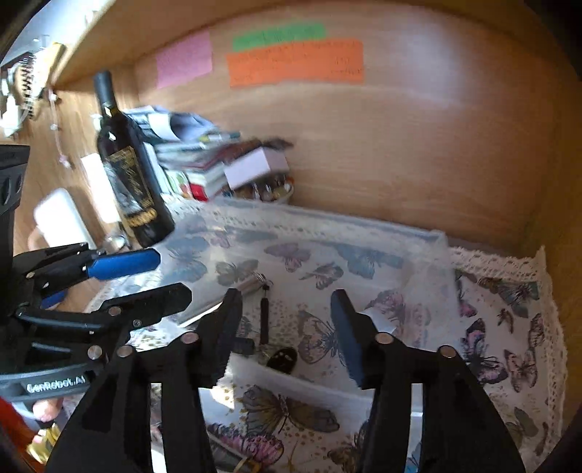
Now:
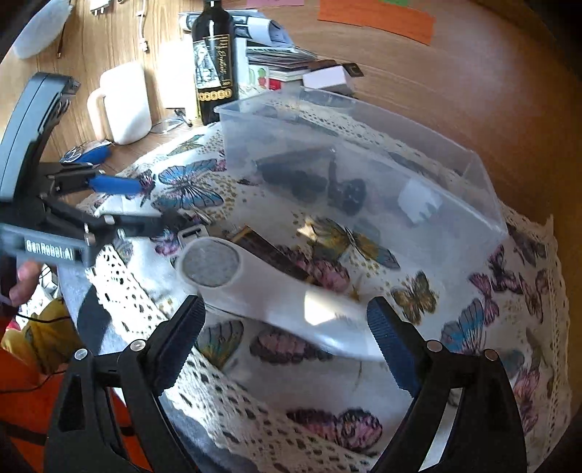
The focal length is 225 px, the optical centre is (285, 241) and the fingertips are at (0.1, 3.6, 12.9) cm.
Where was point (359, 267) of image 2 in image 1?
[293, 438]
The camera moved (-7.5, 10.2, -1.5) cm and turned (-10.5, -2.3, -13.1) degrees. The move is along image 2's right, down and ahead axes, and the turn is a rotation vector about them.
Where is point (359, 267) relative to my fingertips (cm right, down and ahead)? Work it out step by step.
Same point in image 1: (293, 438)
Lens distortion: too large to triangulate
Depth by eye: about 16.1 cm
Right of the camera: about 5.5 cm
Down from the camera: about 2.0 cm
From the fingertips = (right, down, depth) - fingertips = (5.5, 2.0, 16.1) - (0.1, 3.6, 12.9) = (5.4, -1.6, 3.2) cm
Between the fingers? no
